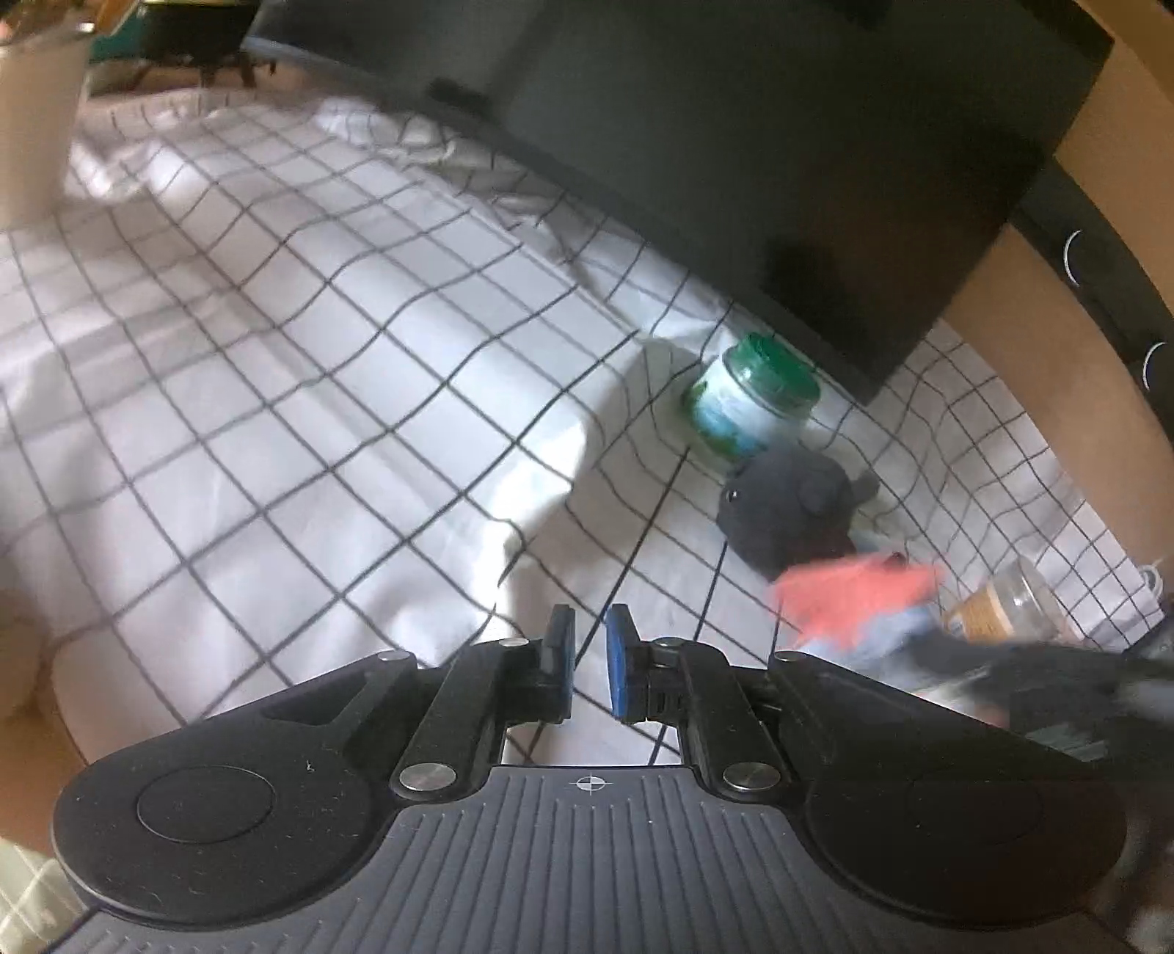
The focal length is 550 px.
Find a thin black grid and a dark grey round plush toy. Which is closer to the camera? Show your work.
Thin black grid: pixel (294, 412), depth ≈ 22.5 cm
Dark grey round plush toy: pixel (797, 511), depth ≈ 27.6 cm
Depths: 22.5 < 27.6
Closer to the camera: thin black grid
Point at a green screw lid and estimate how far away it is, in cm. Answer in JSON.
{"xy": [775, 368], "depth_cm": 32.9}
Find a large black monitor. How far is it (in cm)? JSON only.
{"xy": [771, 147], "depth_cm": 30.5}
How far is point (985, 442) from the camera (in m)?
0.431
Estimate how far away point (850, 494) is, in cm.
28.9
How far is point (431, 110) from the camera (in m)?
0.367
